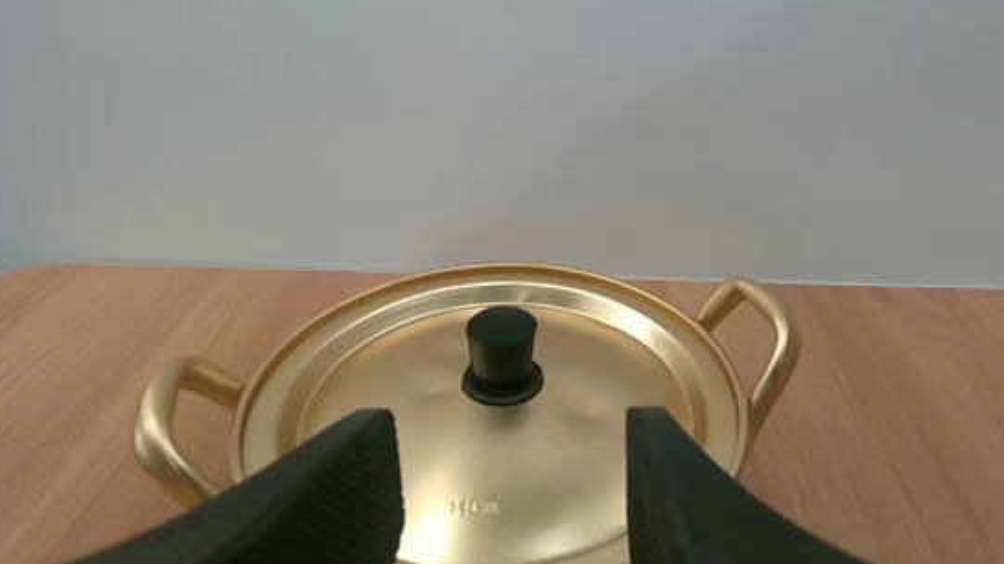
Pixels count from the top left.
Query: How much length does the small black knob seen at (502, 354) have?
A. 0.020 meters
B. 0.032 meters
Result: B
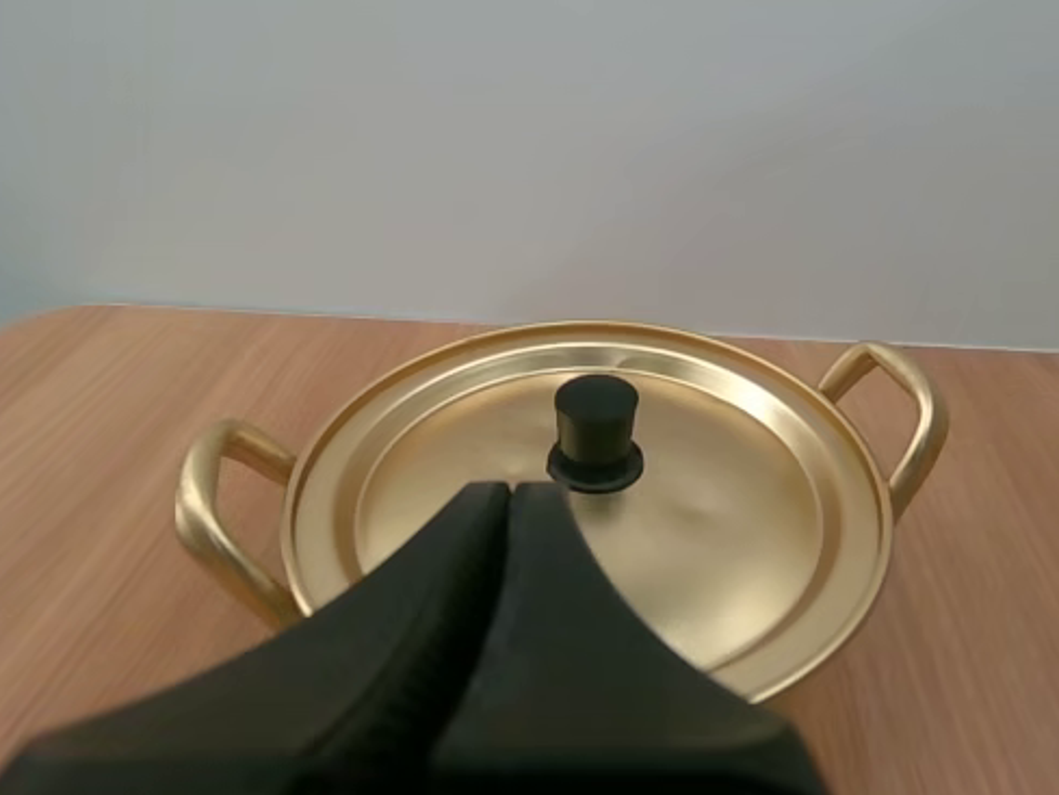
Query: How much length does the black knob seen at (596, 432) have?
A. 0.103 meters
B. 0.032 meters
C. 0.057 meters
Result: B
